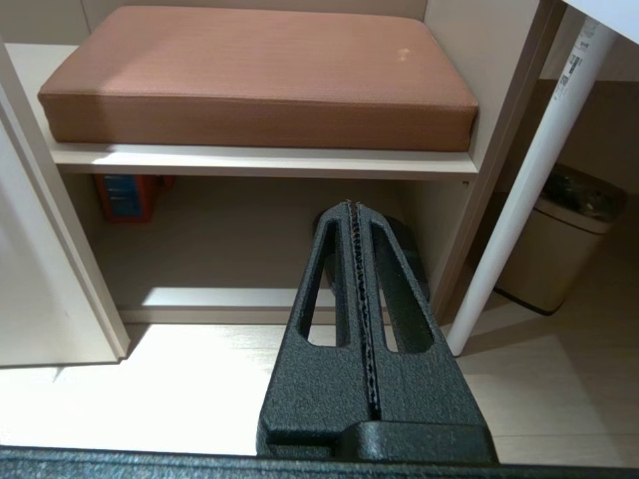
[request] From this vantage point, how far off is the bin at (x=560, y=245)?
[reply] 89 cm.
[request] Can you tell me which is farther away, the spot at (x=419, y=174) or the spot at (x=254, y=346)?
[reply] The spot at (x=254, y=346).
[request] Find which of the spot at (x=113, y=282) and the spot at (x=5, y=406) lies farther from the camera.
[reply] The spot at (x=113, y=282).
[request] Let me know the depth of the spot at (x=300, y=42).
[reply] 81 cm.
